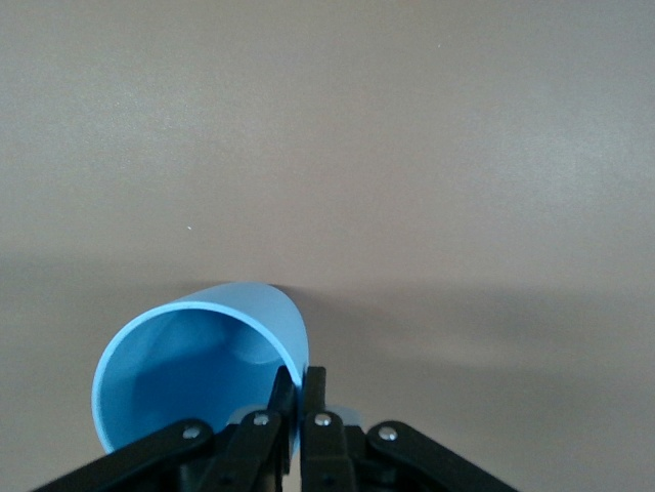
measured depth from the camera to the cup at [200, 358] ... 21.3cm.
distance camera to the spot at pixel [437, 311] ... 24.6cm.
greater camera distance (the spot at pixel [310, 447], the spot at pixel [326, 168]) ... The spot at pixel [326, 168].
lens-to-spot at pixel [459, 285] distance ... 24.4cm.
